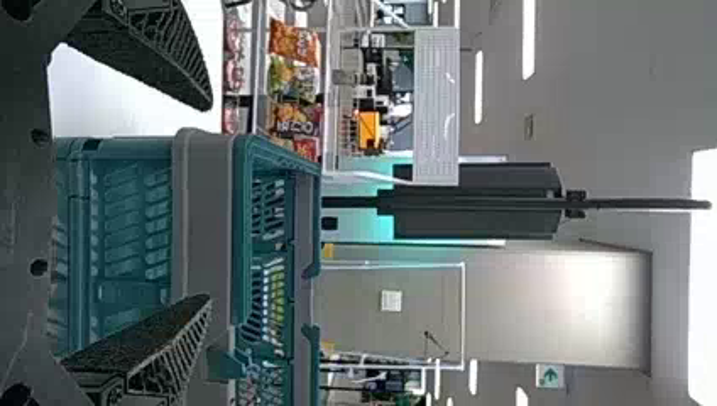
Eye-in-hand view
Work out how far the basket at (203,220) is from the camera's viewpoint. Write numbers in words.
Twenty-nine centimetres.
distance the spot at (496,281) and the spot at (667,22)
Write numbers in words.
One hundred eighty-nine centimetres.
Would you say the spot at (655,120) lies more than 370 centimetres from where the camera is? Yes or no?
No.
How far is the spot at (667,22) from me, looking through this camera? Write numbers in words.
Two hundred twenty-one centimetres.
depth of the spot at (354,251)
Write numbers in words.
Two hundred thirty-three centimetres.
